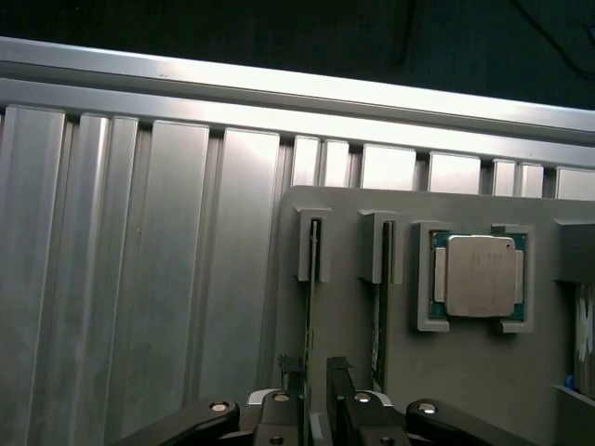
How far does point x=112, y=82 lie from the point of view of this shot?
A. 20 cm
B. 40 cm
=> A
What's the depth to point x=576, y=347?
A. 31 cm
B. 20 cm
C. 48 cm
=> B
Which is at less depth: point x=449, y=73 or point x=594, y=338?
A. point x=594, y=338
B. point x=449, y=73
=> A
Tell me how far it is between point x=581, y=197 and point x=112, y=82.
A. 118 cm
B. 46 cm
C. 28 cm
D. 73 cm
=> C
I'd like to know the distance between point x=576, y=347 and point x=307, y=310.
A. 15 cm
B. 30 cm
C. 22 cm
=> A
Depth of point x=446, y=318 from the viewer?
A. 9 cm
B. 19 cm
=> B
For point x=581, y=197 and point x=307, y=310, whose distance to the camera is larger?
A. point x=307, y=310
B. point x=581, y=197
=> B
